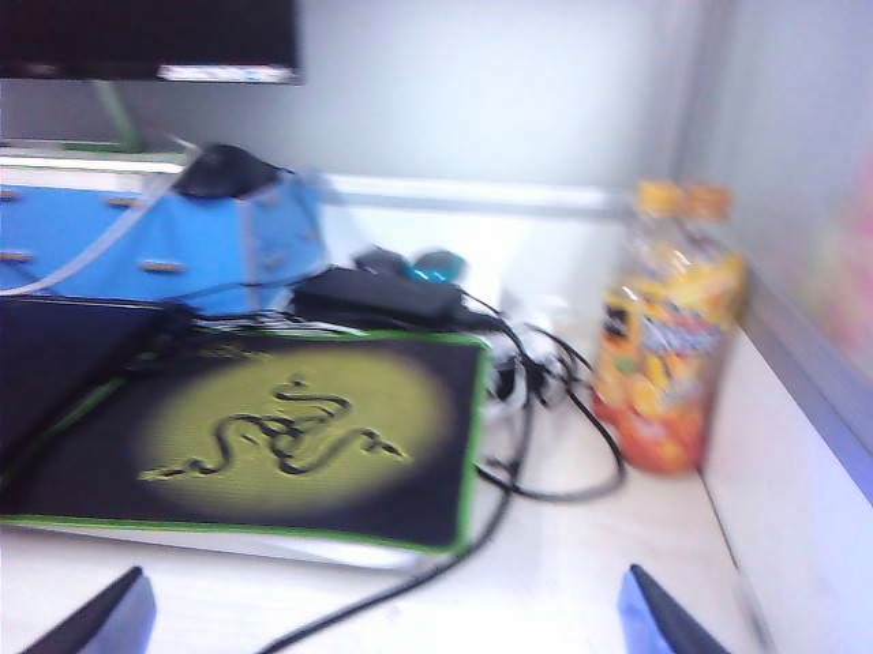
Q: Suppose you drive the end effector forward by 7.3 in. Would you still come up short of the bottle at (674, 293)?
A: Yes
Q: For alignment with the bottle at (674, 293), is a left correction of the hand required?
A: No
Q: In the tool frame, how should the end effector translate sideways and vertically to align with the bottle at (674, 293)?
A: Right by 6.3 in / down by 4.8 in
